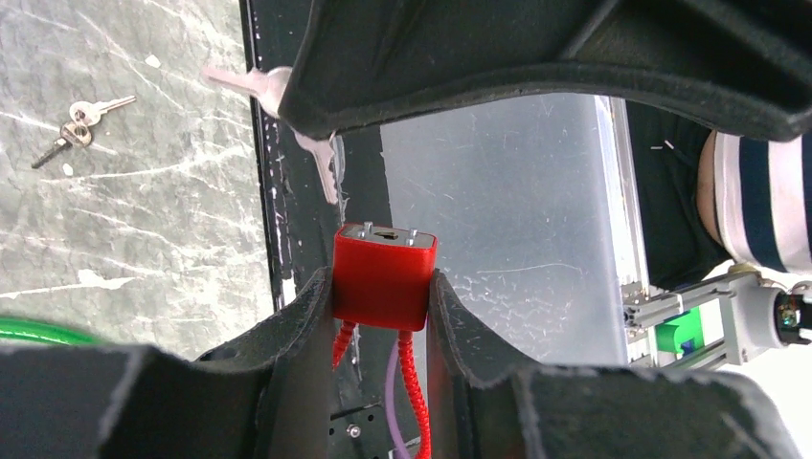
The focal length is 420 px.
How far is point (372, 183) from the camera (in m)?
0.419
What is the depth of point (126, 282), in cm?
31.0
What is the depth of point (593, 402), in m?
0.032
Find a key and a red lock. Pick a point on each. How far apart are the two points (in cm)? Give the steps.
Key: pixel (75, 134), depth: about 29.9 cm
Red lock: pixel (384, 257), depth: about 13.0 cm
Gap across the image: about 24.8 cm
Depth gap = 29.9 - 13.0 = 16.9 cm
Total distance = sqrt(gap across the image^2 + depth gap^2) = sqrt(24.8^2 + 16.9^2) = 30.0 cm
